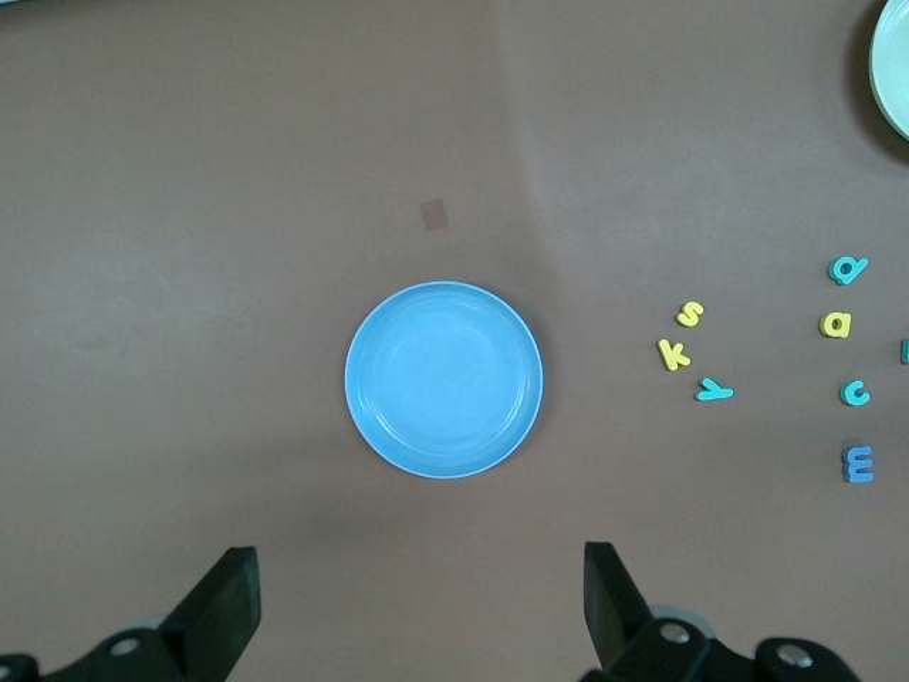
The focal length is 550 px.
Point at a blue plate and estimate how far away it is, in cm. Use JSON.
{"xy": [443, 375], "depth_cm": 56.5}
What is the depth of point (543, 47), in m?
0.546
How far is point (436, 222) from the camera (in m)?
0.562
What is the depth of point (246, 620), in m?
0.142
